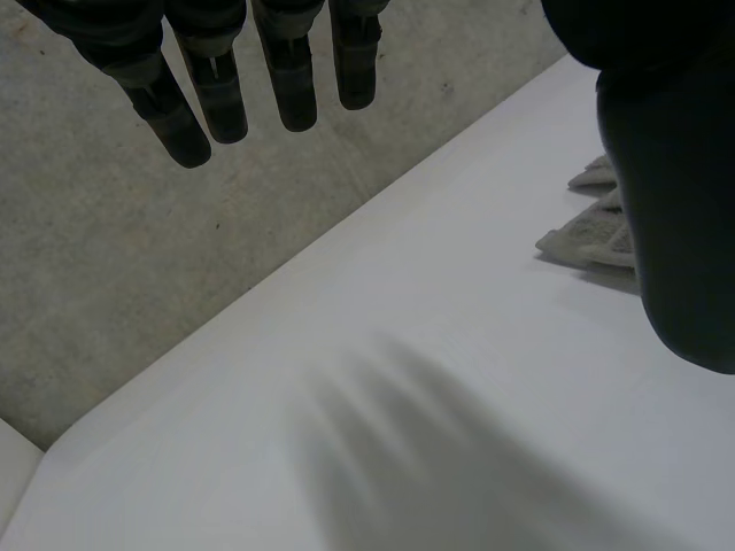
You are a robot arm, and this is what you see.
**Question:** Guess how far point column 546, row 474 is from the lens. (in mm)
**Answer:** Around 174 mm.

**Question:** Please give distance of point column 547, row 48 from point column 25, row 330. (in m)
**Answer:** Around 0.909 m.

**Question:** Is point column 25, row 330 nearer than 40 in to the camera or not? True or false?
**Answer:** True.

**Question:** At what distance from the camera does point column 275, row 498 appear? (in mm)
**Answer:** Around 249 mm.

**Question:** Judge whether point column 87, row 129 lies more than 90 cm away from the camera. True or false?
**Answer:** False.

